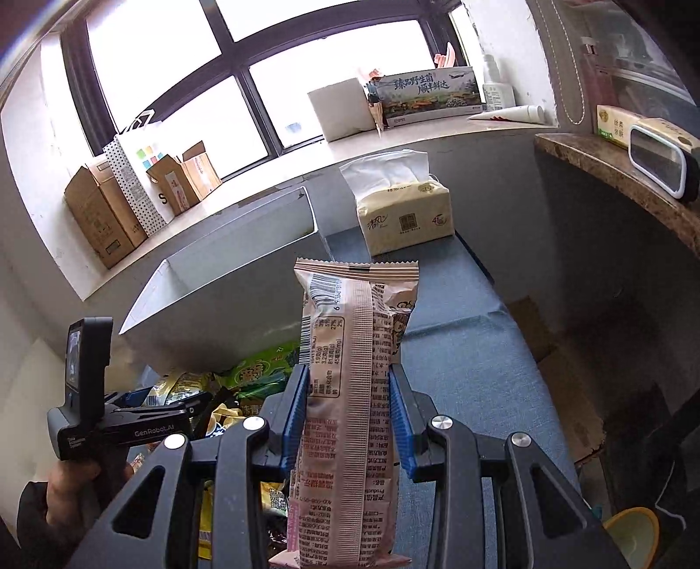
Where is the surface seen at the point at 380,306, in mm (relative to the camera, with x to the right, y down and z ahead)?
(17, 2, 129)

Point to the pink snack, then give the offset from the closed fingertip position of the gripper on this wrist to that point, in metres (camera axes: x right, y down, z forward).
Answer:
(350, 394), offset (0.001, 0.002, -0.020)

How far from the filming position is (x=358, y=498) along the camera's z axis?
0.298 feet

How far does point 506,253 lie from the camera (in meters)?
0.53

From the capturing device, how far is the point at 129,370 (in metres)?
0.70

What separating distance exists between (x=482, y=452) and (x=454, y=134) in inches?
19.64

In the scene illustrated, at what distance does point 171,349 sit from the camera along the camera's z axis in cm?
28.0

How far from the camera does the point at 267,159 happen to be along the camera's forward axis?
0.90 m

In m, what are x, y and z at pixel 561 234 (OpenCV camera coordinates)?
(0.531, -0.169, 0.488)

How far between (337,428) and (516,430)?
156mm

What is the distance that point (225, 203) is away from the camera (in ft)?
1.68

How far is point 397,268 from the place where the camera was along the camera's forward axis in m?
0.15

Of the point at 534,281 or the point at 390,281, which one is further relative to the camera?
the point at 534,281

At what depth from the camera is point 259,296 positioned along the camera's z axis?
0.872 ft

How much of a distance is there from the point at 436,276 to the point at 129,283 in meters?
0.77

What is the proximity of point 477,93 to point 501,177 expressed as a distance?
380mm

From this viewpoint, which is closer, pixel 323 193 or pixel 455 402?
pixel 455 402

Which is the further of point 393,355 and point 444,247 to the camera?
point 444,247
